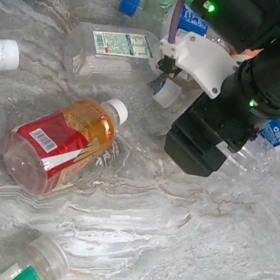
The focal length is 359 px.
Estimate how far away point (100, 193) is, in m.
0.38
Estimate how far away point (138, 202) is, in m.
0.39
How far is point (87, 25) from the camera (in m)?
0.38
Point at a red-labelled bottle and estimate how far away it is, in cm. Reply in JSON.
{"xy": [60, 143], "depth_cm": 31.0}
